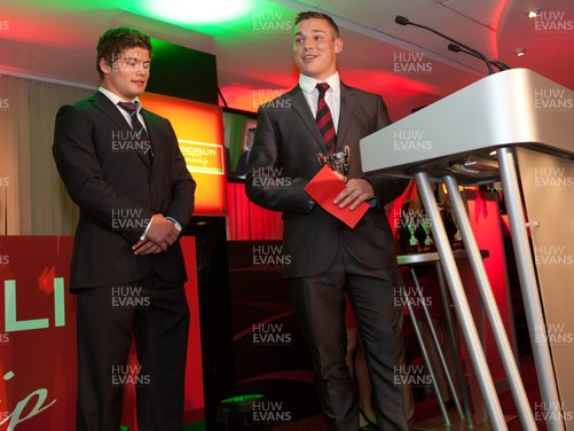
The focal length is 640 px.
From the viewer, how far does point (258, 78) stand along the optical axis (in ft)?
18.7

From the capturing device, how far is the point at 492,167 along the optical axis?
1324 millimetres

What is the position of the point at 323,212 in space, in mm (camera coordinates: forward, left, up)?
(1772, -102, 8)

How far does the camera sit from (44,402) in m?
2.16

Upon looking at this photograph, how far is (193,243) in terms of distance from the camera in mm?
2604

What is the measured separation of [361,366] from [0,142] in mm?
3853

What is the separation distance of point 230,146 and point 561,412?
16.1 feet

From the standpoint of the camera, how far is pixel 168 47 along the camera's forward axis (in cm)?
367

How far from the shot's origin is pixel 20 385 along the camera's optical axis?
212 centimetres

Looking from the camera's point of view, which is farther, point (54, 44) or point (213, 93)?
point (54, 44)

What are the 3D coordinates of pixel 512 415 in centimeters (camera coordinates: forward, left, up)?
(307, -108, -96)

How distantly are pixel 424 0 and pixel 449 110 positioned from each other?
3303mm

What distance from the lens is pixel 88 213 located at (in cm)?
192

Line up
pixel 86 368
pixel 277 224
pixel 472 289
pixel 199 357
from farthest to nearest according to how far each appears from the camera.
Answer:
pixel 277 224
pixel 472 289
pixel 199 357
pixel 86 368

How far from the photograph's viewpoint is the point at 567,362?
1148mm

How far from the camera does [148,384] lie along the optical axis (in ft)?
6.43

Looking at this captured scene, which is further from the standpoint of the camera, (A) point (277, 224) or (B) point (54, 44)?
(A) point (277, 224)

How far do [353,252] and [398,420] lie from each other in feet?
1.47

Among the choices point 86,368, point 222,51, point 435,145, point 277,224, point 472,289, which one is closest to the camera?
point 435,145

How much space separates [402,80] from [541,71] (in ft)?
3.96

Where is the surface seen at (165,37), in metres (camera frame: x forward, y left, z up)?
(4.20, 0.80, 1.18)

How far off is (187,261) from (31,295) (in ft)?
2.04

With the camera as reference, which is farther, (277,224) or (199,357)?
(277,224)
